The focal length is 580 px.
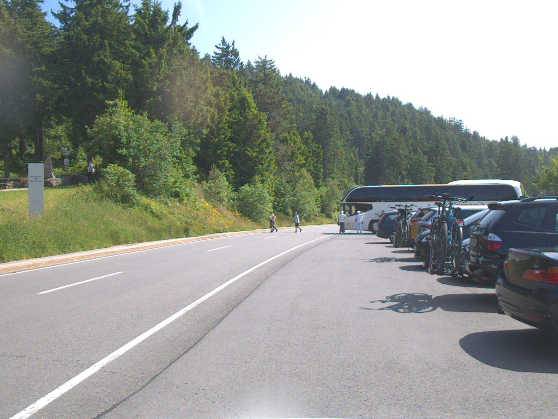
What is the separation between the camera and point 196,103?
60.8 meters

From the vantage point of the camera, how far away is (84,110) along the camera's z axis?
5345cm

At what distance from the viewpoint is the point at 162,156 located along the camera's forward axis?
4032cm

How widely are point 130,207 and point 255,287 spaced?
88.0ft

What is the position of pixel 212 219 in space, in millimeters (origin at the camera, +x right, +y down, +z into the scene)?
(-5771, 823, 49771)

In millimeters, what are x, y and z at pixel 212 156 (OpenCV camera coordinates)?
(-7876, -5956, 67885)

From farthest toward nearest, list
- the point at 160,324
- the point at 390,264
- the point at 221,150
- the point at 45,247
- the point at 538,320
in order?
the point at 221,150 → the point at 45,247 → the point at 390,264 → the point at 160,324 → the point at 538,320

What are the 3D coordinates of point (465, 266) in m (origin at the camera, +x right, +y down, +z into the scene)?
(2.89, 0.84, 8.92)

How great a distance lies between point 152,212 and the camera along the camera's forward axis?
3809cm

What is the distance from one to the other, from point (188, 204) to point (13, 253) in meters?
26.6

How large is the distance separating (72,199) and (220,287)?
23970 mm

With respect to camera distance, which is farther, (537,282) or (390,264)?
(390,264)

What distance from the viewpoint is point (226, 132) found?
67.9 m

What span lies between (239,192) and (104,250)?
44.5m

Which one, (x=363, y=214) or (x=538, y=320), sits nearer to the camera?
(x=538, y=320)

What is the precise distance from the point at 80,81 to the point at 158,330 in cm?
5013

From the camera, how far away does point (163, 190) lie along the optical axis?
44.4 metres

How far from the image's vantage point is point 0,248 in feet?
67.0

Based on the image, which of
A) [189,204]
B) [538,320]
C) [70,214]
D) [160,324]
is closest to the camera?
[538,320]

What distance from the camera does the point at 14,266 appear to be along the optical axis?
670 inches

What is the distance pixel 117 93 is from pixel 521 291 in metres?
45.7

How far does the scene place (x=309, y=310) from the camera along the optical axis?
8.59m

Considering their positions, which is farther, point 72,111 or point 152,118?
point 72,111
